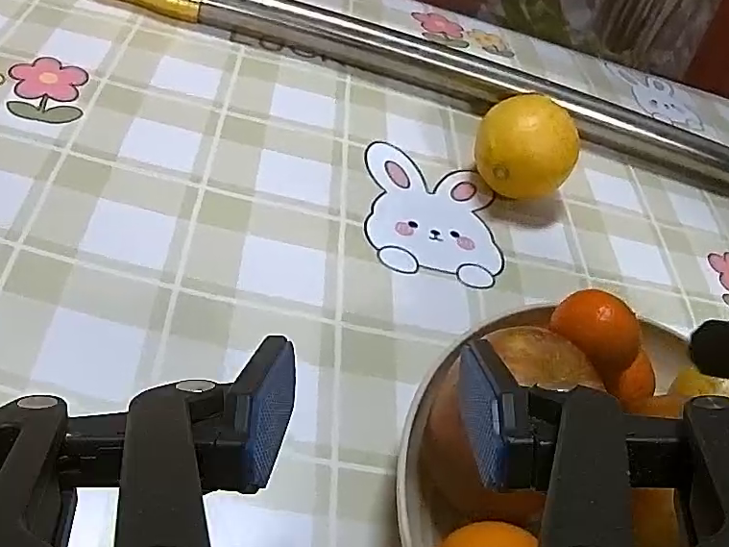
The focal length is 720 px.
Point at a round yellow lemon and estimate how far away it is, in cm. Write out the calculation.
Position in the image: (526, 148)
Edge pixels: (527, 94), (527, 202)
Size in pixels = 202 - 94 = 108 px
Real size ≈ 5.7 cm
Distance from the camera = focal length × real size / size in pixels = 720 × 5.7 / 108 = 38.0 cm
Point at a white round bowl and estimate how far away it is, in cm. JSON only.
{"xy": [411, 459], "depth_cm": 21.4}
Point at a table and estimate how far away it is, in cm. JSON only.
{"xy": [3, 151], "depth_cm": 29.0}
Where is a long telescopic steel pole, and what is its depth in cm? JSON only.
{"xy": [483, 74], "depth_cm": 44.3}
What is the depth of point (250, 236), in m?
0.30
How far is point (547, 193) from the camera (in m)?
0.38
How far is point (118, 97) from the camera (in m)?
0.35
